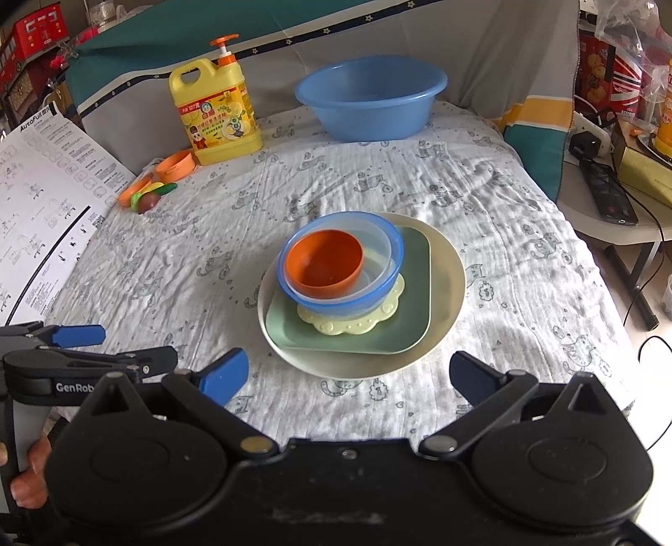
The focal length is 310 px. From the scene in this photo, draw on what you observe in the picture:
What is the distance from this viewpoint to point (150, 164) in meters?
0.680

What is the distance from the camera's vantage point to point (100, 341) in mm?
224

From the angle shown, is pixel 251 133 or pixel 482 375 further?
pixel 251 133

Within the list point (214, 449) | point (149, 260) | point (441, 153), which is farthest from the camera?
point (441, 153)

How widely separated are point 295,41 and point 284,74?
0.086 meters

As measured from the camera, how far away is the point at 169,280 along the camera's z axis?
0.360 metres

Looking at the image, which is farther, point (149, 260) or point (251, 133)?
point (251, 133)

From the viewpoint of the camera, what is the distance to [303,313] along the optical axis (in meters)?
0.269

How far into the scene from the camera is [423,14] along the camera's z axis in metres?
0.446

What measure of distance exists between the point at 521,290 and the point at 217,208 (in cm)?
43.4

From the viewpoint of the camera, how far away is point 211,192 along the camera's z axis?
1.628ft

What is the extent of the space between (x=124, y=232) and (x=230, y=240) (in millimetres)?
299

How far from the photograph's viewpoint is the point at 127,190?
0.587 metres

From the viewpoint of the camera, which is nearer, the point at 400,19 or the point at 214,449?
the point at 214,449

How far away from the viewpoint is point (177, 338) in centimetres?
29.5

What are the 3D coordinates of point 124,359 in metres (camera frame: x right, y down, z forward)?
(-0.133, 0.049, 0.147)

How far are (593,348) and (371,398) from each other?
7.79 inches

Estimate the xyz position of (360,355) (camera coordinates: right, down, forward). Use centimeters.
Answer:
(1.0, 6.1, 23.9)

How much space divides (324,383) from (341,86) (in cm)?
59.7

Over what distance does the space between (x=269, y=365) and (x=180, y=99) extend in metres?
0.544

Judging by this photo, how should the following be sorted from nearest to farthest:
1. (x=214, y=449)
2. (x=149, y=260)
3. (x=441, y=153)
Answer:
1. (x=214, y=449)
2. (x=149, y=260)
3. (x=441, y=153)

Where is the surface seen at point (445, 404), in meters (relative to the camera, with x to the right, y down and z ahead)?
(0.071, 0.092, 0.205)

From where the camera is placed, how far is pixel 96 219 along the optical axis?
59.5cm
